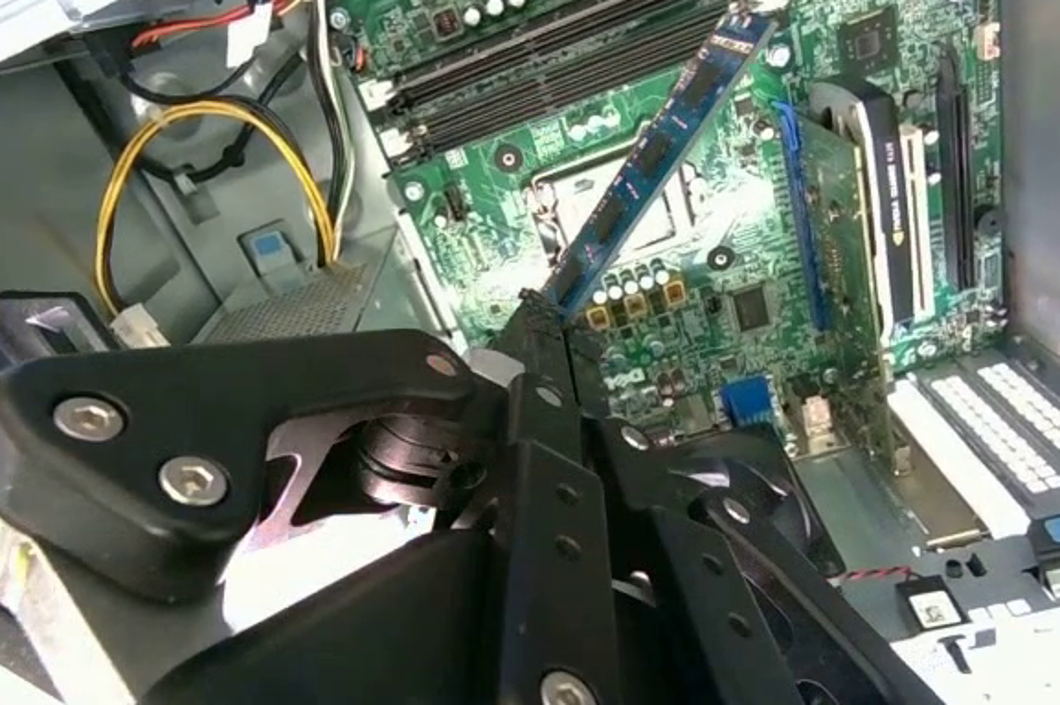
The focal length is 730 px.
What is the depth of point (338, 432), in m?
0.100
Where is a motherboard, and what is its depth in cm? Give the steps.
Pixel: (818, 256)
Endpoints: (406, 210), (998, 210)
Span in the image = 998 - 406 = 592 px
True span ≈ 25.3 cm
Distance = focal length * true span / span in the image = 730 * 25.3 / 592 = 31.2 cm
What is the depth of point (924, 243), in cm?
30.7
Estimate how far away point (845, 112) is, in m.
0.242
